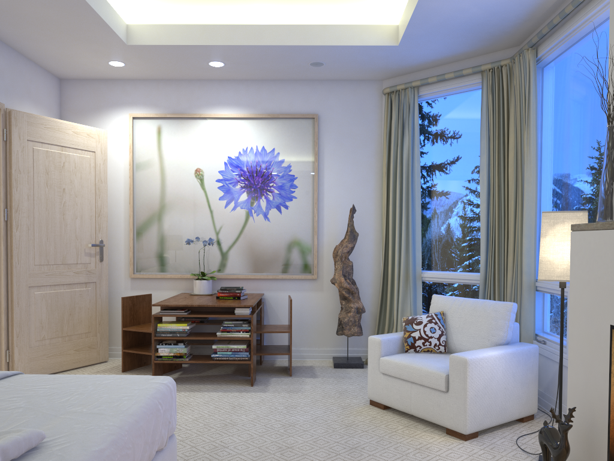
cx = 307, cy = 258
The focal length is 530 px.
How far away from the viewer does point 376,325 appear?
470 cm

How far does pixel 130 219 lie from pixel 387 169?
7.60 ft

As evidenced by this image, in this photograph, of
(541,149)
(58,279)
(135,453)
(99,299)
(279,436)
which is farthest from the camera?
(99,299)

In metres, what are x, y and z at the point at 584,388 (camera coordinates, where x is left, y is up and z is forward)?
(-1.04, -0.49, 1.99)

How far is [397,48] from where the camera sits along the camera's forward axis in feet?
13.0

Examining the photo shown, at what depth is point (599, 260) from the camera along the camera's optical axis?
189cm

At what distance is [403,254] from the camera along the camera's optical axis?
4504 millimetres

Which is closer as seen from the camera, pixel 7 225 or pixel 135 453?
pixel 135 453

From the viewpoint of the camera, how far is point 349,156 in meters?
4.74

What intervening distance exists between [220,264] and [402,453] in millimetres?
2616

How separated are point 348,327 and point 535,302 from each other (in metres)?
1.51

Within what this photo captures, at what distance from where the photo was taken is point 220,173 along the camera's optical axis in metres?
4.74

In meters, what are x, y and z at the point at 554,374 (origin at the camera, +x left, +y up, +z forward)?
(-1.53, -0.72, 3.29)

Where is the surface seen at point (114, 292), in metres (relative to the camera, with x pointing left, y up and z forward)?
(1.74, -0.30, 4.80)

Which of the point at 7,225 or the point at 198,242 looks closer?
the point at 7,225

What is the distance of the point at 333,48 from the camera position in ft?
12.9

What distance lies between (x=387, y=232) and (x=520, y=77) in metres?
1.63

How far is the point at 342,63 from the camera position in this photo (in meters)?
4.28

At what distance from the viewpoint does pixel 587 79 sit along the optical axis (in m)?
3.06

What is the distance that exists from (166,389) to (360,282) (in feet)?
9.56

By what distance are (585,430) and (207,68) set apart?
3.78m

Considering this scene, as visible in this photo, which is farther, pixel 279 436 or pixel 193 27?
pixel 193 27

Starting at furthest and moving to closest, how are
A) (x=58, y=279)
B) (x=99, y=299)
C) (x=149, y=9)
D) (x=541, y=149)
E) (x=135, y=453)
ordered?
(x=99, y=299)
(x=58, y=279)
(x=149, y=9)
(x=541, y=149)
(x=135, y=453)
